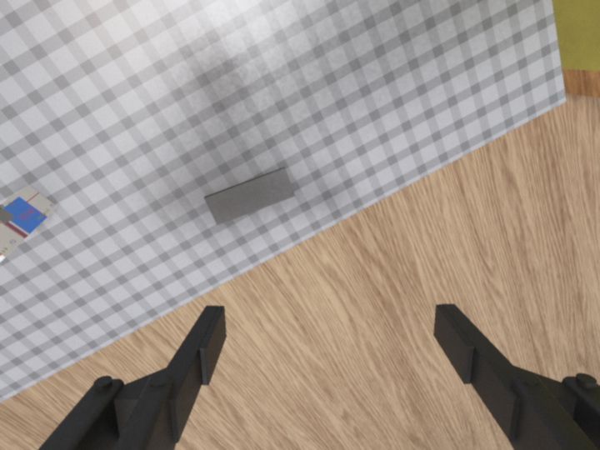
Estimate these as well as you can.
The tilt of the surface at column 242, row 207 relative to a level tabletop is 0 deg.
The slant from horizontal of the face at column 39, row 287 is 0 deg.
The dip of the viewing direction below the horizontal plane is 63 deg.
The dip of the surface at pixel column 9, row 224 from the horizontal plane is 90 deg.
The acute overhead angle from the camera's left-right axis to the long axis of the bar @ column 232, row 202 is 18 deg.
